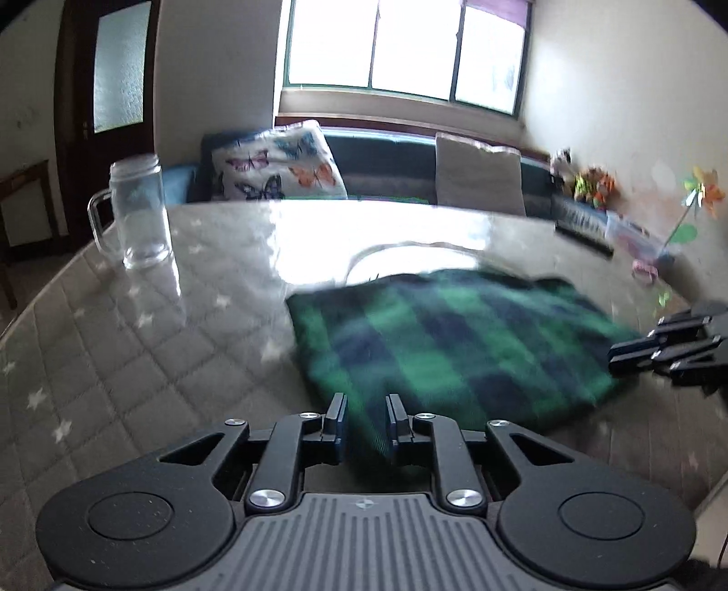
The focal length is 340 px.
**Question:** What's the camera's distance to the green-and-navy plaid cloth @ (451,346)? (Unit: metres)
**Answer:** 0.279

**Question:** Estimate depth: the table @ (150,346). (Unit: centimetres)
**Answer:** 27.2

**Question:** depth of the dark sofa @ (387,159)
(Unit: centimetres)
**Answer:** 183.6

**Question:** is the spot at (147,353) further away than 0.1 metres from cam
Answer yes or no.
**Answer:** Yes

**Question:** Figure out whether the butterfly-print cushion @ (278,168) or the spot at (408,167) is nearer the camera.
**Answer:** butterfly-print cushion @ (278,168)

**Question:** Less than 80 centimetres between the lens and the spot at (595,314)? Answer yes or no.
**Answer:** Yes

